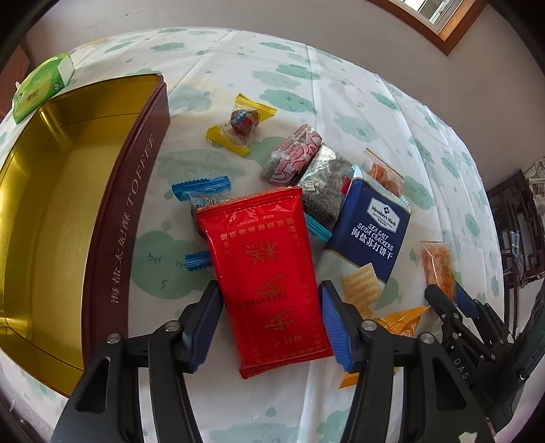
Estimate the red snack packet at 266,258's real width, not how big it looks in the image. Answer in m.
around 0.049 meters

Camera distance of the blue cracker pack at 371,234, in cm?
around 13.4 centimeters

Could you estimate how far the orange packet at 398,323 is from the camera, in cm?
around 12.0 centimeters

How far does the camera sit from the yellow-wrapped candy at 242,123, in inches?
around 6.2 inches

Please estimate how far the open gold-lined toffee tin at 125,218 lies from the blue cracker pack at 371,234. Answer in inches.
around 6.4 inches

